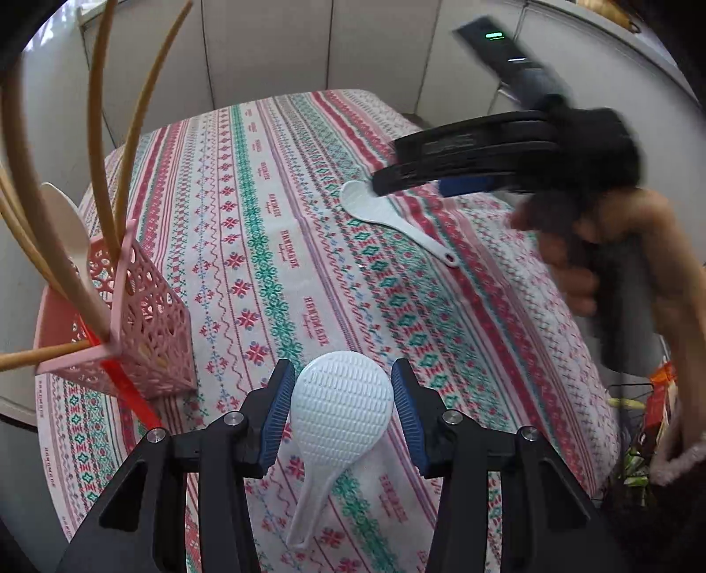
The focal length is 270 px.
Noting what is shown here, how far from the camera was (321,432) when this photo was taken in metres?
0.110

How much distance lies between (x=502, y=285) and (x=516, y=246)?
0.233ft

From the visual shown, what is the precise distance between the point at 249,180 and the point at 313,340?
21.5 cm

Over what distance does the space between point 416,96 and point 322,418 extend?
4.082 feet

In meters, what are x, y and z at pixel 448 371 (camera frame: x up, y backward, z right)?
(-0.057, -0.194, 0.080)

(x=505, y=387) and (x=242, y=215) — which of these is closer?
(x=505, y=387)

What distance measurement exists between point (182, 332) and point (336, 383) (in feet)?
0.423

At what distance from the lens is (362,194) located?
0.874 ft

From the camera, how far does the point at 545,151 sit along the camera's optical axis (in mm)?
77

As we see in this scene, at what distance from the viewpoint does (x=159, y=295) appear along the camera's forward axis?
14.6 centimetres

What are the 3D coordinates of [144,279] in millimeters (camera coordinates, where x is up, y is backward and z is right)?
(11, -125, -116)

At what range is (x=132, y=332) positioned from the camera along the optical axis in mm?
99

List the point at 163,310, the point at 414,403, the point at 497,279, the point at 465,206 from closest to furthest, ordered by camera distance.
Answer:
the point at 414,403
the point at 163,310
the point at 497,279
the point at 465,206

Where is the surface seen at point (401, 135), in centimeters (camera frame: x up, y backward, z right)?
(26.0, -37.1, 9.1)

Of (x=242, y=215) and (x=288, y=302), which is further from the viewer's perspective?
(x=242, y=215)

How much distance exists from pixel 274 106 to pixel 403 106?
0.793 metres

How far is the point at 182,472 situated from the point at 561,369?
30.0 cm

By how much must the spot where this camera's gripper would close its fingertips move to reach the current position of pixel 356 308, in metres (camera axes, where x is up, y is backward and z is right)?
(0.026, -0.082, 0.009)

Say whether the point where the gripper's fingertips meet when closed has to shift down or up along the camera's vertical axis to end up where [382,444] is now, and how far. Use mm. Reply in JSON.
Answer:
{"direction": "down", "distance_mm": 66}

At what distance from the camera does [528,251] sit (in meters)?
0.265

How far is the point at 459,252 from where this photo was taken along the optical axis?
0.827 feet

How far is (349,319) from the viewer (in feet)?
0.681

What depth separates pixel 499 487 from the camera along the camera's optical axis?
0.145 metres

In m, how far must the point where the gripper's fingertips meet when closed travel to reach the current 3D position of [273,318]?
0.092

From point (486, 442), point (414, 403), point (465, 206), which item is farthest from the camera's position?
point (465, 206)

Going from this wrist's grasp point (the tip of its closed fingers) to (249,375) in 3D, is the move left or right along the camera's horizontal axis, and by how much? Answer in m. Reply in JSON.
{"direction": "left", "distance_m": 0.068}

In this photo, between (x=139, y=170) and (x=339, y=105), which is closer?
(x=139, y=170)
